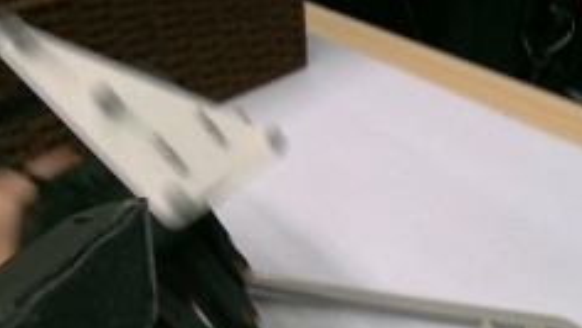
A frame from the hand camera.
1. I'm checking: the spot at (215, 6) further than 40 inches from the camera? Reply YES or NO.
NO
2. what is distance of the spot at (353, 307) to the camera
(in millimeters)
around 300 millimeters
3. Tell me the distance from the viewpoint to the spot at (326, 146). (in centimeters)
around 42.9 centimeters
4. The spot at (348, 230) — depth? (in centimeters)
around 35.0 centimeters
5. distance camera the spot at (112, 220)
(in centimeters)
around 8.1 centimeters
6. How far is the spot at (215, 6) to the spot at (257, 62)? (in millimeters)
around 69 millimeters
